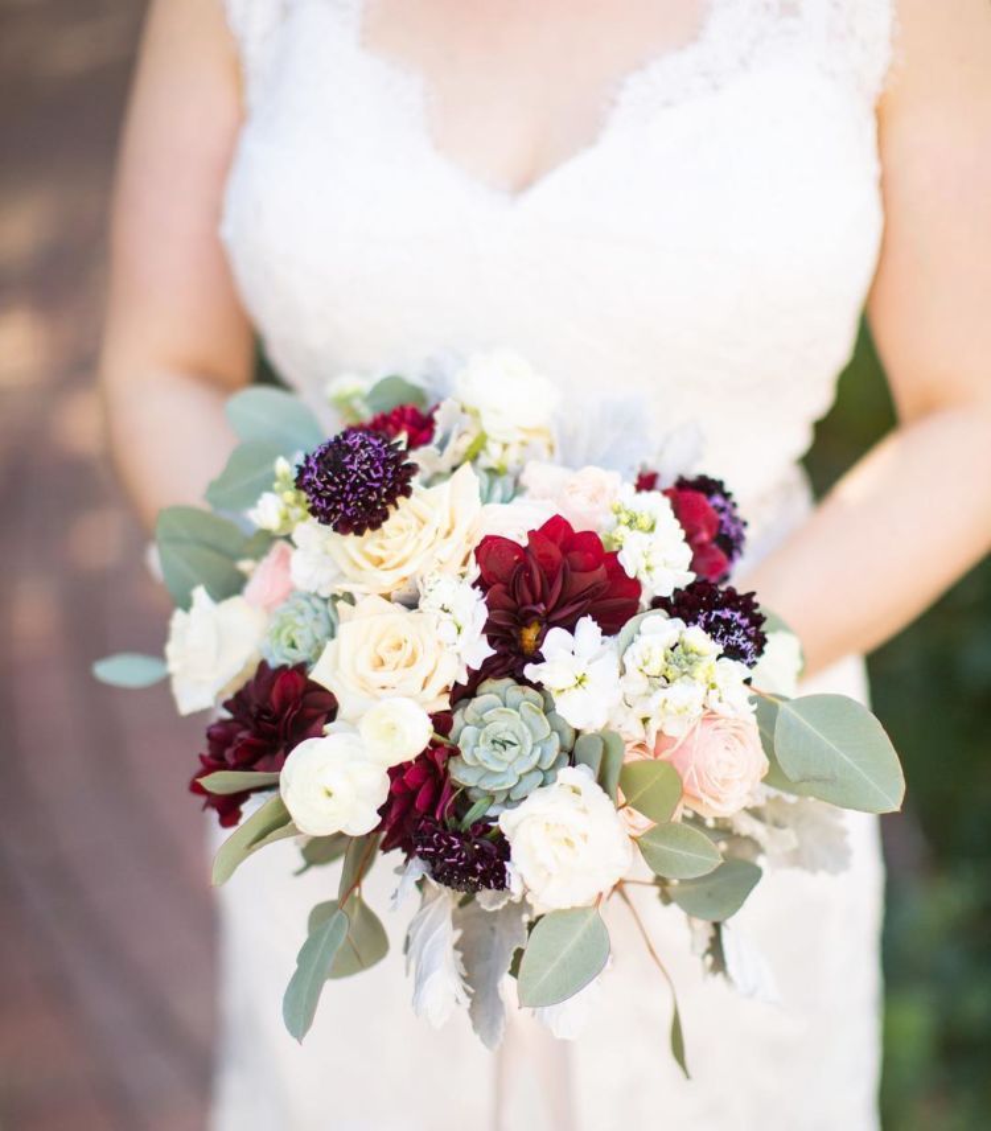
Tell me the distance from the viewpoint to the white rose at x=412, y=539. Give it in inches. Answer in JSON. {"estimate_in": 38.9}
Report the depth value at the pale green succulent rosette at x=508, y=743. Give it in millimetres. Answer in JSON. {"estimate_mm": 962}
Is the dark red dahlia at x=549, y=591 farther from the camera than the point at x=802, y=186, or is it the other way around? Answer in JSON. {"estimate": "point at x=802, y=186"}
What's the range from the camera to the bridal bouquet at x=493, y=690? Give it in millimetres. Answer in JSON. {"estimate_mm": 977}
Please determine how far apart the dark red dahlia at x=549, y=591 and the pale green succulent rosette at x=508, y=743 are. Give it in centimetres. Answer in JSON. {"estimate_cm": 7.4}
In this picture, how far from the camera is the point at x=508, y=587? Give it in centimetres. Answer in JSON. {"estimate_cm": 97.8}
